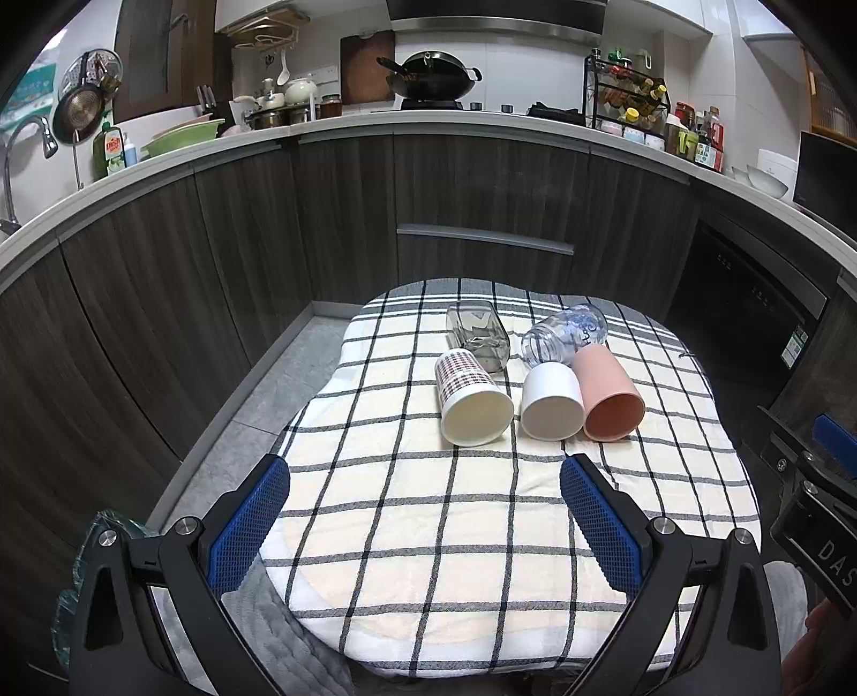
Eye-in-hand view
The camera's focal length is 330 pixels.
Compared to 4 in, is the plaid-patterned cup at 477,409 wider?
Answer: no
How far away does the plaid-patterned cup at 477,409 sit from the point where this was shot?
Answer: approximately 12.0 in
Say which is nearer to the lens: the pink cup at 614,407 or the checked cloth at 427,557.
Answer: the checked cloth
Tell me the actual length of the plaid-patterned cup at 477,409.
Answer: approximately 3.9 in
